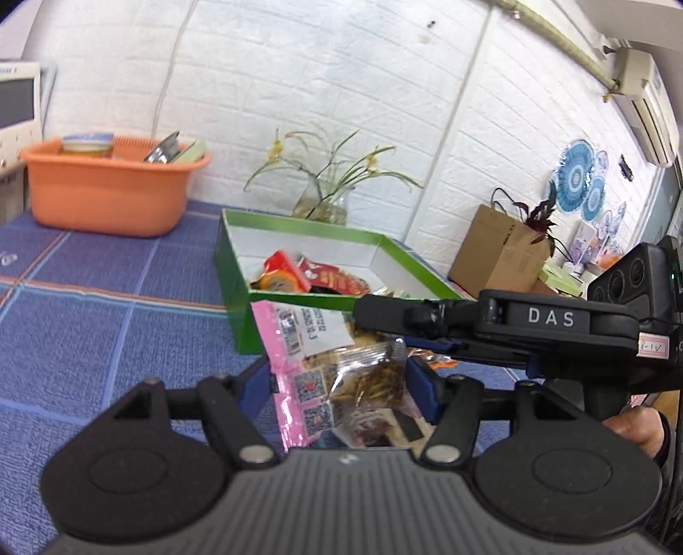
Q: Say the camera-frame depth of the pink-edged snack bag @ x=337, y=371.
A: Approx. 14.6 cm.
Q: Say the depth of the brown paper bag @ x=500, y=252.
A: Approx. 80.6 cm.
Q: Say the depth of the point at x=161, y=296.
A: Approx. 30.3 cm.
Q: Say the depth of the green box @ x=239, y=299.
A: Approx. 27.2 cm.
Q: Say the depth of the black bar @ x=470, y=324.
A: Approx. 12.9 cm.
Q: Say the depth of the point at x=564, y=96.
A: Approx. 77.4 cm.
